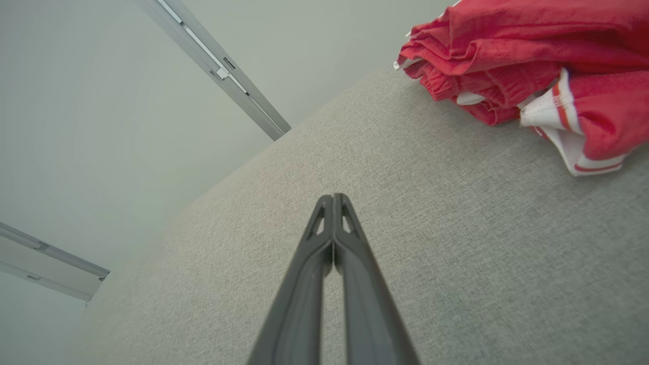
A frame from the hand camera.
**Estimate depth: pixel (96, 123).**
Approximately 68.7 cm

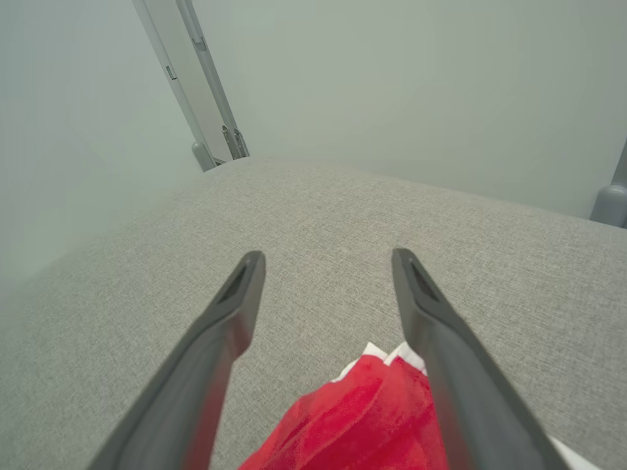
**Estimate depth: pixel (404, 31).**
Approximately 53.1 cm

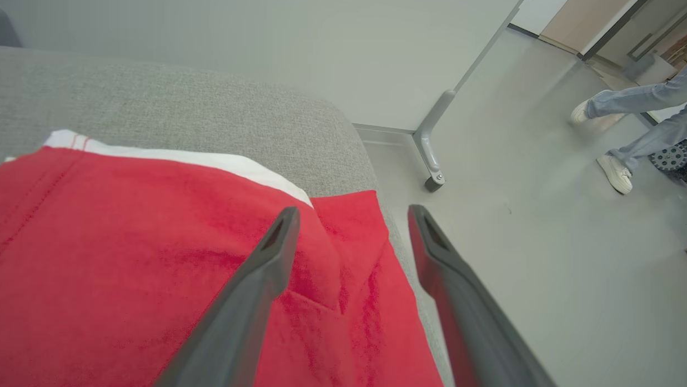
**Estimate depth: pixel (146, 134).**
Approximately 21.2 cm

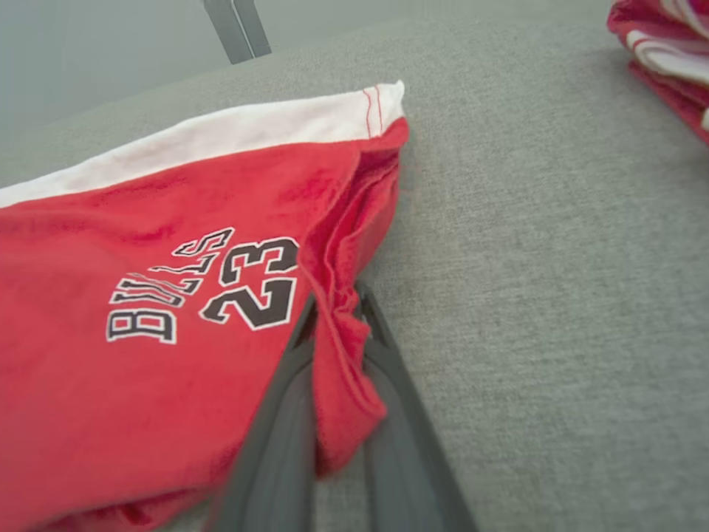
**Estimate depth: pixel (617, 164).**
Approximately 14.2 cm

